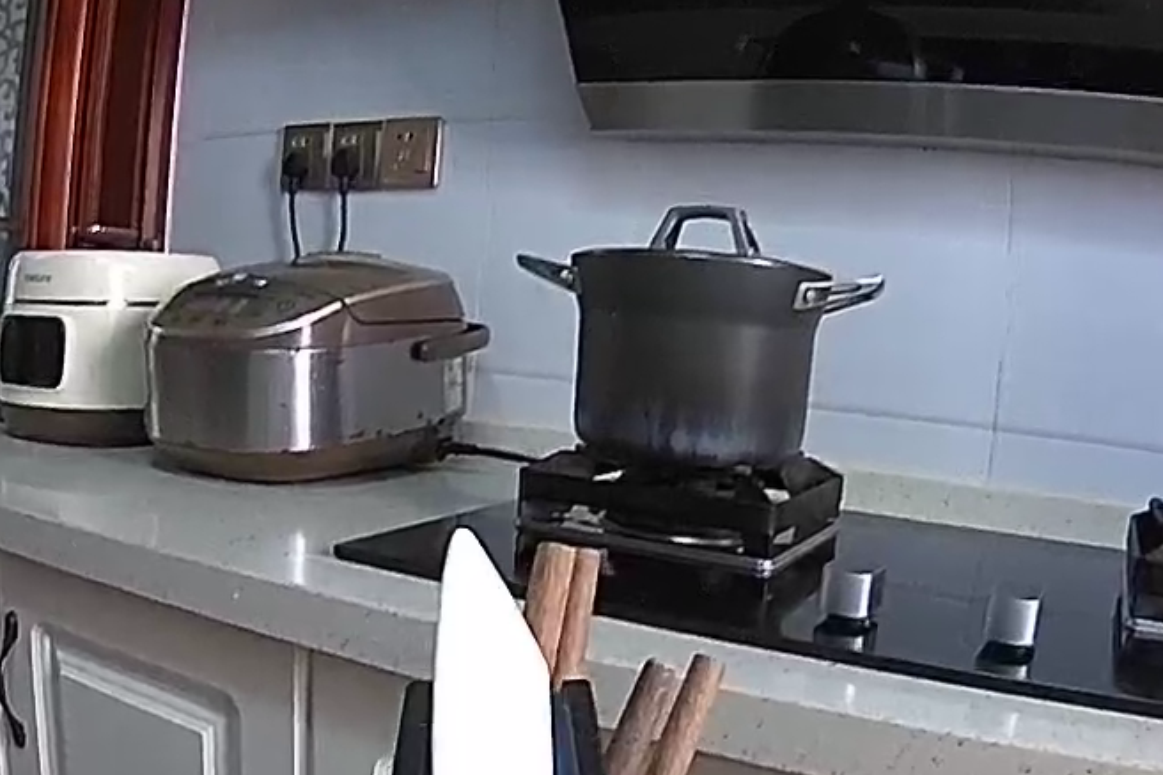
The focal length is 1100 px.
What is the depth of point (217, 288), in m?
1.054
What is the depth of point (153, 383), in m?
1.072
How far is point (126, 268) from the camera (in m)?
1.177
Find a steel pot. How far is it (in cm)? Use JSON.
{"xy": [695, 344], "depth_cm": 78.8}
